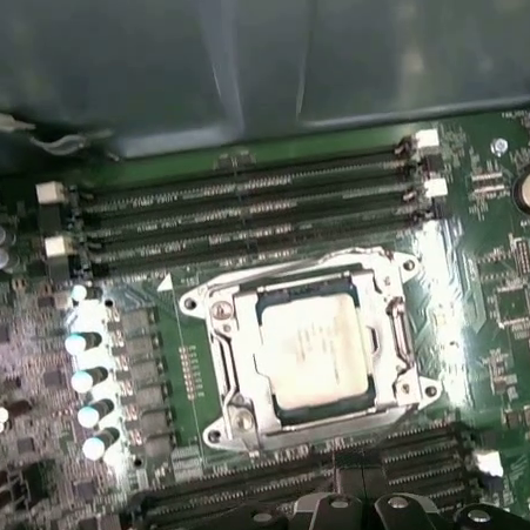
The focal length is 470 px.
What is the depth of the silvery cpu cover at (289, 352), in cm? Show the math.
Physical span ≈ 8.3 cm
Endpoints: (214, 367), (409, 330)
Span in the image = √((409 − 214)² + (367 − 330)²) = 198 px
Distance = focal length × physical span ÷ span in the image = 470 × 8.3 ÷ 198 = 19.7 cm
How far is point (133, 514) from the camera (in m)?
0.174
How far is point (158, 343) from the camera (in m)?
0.190
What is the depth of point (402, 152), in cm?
19.8
